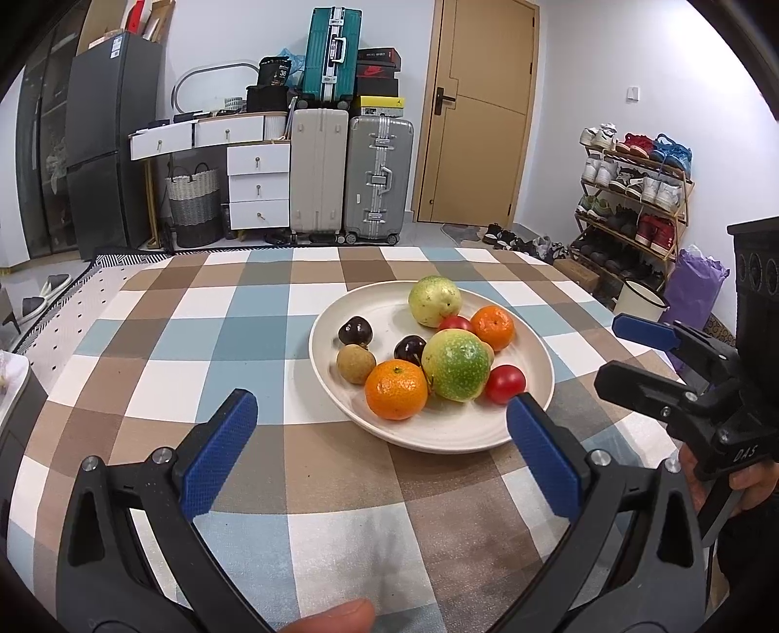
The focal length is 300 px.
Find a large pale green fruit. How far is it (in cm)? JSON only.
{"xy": [455, 361], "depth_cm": 20.8}
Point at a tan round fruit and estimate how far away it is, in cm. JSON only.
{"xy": [355, 363], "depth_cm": 23.1}
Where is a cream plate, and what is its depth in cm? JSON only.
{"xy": [444, 427], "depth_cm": 20.9}
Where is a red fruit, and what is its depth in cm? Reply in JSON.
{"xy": [507, 381], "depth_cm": 22.3}
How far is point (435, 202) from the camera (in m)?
2.412
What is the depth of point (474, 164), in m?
2.265
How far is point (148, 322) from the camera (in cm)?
27.2
